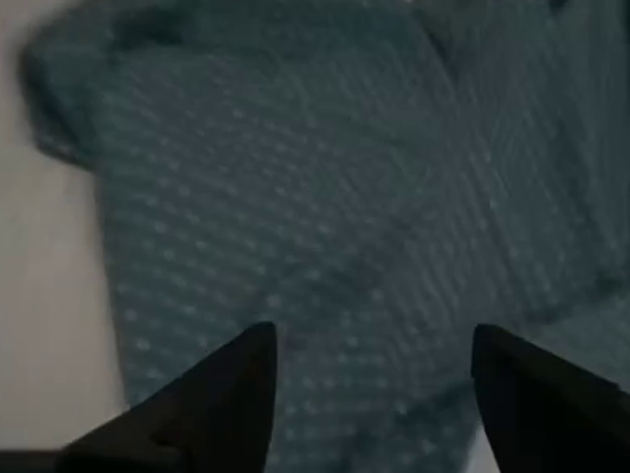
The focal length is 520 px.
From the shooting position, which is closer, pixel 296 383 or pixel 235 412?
pixel 235 412

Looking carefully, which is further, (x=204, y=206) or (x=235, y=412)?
(x=204, y=206)

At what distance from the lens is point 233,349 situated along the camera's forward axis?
90 millimetres

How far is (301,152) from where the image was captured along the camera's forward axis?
8.66 inches

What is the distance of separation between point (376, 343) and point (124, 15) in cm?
16.3

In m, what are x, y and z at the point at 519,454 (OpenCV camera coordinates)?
(0.034, 0.036, 0.083)

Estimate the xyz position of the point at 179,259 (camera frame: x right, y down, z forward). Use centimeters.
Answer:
(-4.8, 0.8, 18.6)

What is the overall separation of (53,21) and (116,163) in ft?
0.23

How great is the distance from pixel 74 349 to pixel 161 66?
0.378 feet

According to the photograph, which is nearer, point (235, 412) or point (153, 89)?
point (235, 412)

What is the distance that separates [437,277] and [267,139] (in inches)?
3.58

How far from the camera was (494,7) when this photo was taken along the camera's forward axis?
10.95 inches

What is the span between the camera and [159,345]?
0.18m

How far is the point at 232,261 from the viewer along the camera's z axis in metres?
0.19

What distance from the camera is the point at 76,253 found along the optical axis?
19.0cm

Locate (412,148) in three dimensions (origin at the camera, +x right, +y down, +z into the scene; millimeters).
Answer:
(43, -39, 232)

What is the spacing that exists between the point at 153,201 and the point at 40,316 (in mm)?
54

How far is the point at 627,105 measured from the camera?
0.29m

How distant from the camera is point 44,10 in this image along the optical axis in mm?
231

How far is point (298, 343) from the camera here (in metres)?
0.19

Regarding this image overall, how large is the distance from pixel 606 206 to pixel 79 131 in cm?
23.9
